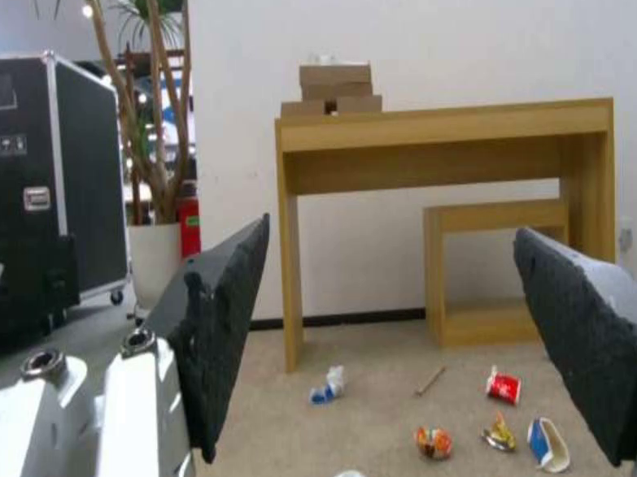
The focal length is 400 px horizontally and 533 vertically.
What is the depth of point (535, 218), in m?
1.684
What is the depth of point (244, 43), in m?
2.090
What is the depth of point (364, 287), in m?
2.175
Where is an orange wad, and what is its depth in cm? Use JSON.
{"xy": [434, 441], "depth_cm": 98.4}
